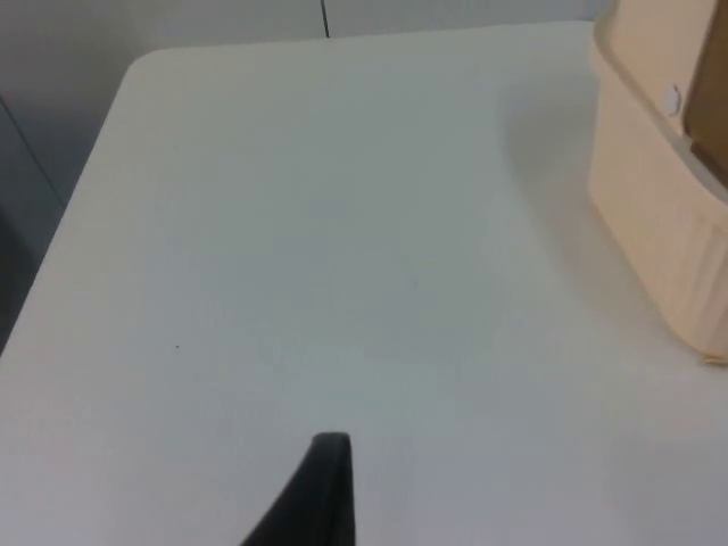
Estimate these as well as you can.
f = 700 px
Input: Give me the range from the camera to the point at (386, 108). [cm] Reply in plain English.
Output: In this image, the depth of the point at (386, 108) is roughly 66.6cm.
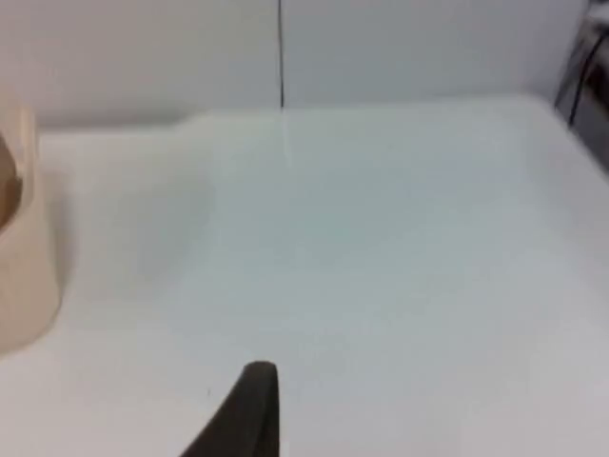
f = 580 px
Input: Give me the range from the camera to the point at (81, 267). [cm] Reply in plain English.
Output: In this image, the depth of the point at (81, 267) is roughly 57.5cm.
